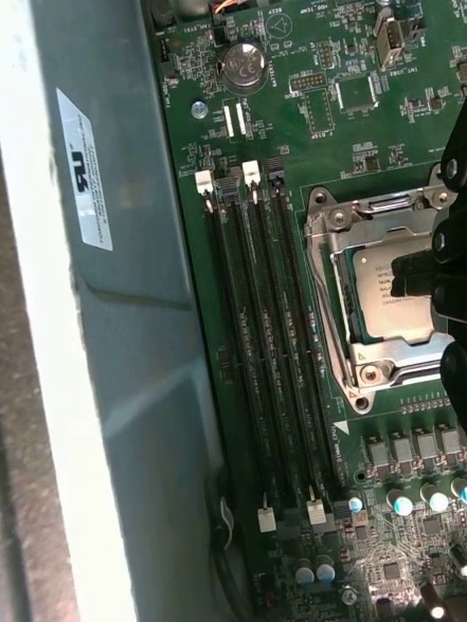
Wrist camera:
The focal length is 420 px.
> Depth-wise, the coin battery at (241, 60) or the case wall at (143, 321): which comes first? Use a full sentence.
In this photo, of the coin battery at (241, 60) and the case wall at (143, 321), the one closer to the camera is the case wall.
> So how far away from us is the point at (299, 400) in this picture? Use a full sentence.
The camera's distance to the point at (299, 400) comes out to 185 millimeters.
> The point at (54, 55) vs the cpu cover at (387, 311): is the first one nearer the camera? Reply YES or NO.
YES
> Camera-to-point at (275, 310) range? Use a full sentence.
The camera sees the point at (275, 310) at a depth of 187 millimeters.
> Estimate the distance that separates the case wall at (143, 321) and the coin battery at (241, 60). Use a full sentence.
The case wall at (143, 321) and the coin battery at (241, 60) are 142 millimeters apart.
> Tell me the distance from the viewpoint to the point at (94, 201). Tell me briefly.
The point at (94, 201) is at a depth of 88 millimeters.
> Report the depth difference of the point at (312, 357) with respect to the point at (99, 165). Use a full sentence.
The depth of the point at (312, 357) exceeds that of the point at (99, 165) by 91 millimeters.
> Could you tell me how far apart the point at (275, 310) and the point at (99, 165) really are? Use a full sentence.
The point at (275, 310) and the point at (99, 165) are 110 millimeters apart.
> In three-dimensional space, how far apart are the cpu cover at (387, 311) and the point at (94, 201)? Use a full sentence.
In the real scene, the cpu cover at (387, 311) and the point at (94, 201) are separated by 133 millimeters, point to point.
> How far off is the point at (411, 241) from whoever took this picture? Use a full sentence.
Looking through the camera, the point at (411, 241) is about 178 millimeters away.
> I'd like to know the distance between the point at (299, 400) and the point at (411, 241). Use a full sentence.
A straight line from the point at (299, 400) to the point at (411, 241) would be 85 millimeters long.
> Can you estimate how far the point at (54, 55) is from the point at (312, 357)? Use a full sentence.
Measured in 3D, the distance from the point at (312, 357) to the point at (54, 55) is 145 millimeters.
